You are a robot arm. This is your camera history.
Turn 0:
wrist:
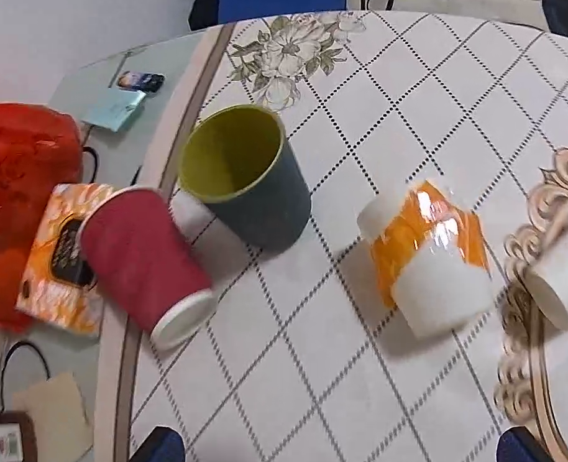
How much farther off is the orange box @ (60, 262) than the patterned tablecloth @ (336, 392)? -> Depth-wise, the orange box @ (60, 262) exceeds the patterned tablecloth @ (336, 392) by 2.3 in.
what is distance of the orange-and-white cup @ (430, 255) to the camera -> In camera coordinates, the orange-and-white cup @ (430, 255) has a depth of 8.4 in.
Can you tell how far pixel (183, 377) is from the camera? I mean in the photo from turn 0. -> The distance between the camera and pixel (183, 377) comes out to 11.9 in.
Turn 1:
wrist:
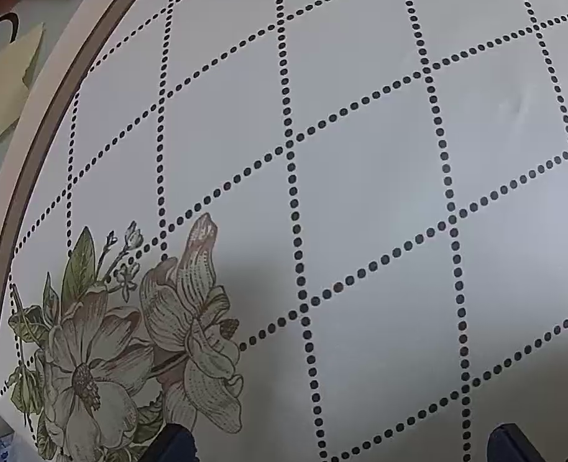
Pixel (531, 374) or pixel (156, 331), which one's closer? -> When pixel (156, 331) and pixel (531, 374) are compared by distance to the camera, the closer is pixel (531, 374).
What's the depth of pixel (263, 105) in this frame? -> Pixel (263, 105) is at a depth of 6.2 in.
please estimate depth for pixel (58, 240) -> From where the picture was taken, pixel (58, 240) is about 7.0 in away.
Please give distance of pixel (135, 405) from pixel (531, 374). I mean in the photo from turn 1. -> Pixel (135, 405) and pixel (531, 374) sit about 6.9 in from each other.
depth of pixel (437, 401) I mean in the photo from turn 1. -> The depth of pixel (437, 401) is 4.9 in.
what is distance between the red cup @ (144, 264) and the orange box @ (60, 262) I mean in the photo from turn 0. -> Taking depth into account, the red cup @ (144, 264) and the orange box @ (60, 262) are 4.8 in apart.
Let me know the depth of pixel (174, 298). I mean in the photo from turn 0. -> The photo places pixel (174, 298) at a depth of 10.4 in.
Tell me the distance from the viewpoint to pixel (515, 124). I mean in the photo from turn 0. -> Pixel (515, 124) lies at roughly 12.1 in from the camera.
